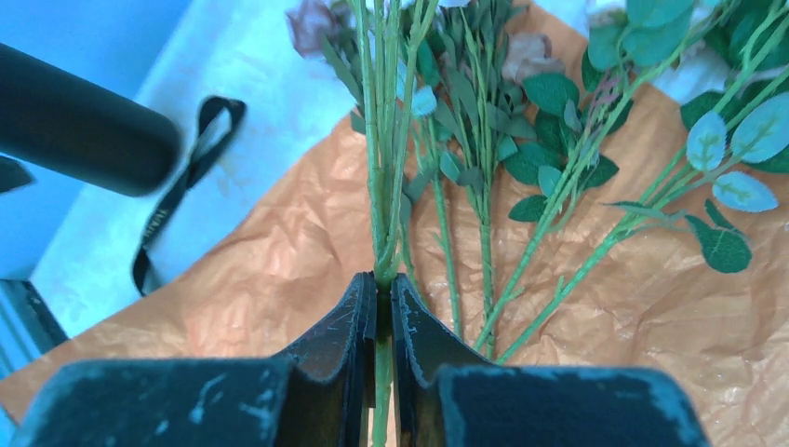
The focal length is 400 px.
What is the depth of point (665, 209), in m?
0.251
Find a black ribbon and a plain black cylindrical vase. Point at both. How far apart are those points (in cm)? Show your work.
Black ribbon: at (207, 153), depth ≈ 42.6 cm
Plain black cylindrical vase: at (83, 132), depth ≈ 35.9 cm
Offset in the image plane ≈ 8.2 cm
Depth offset = 42.6 - 35.9 = 6.7 cm
Distance = sqrt(offset in the image plane^2 + depth offset^2) = sqrt(8.2^2 + 6.7^2) = 10.6 cm
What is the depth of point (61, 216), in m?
0.514
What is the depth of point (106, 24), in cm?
47.9
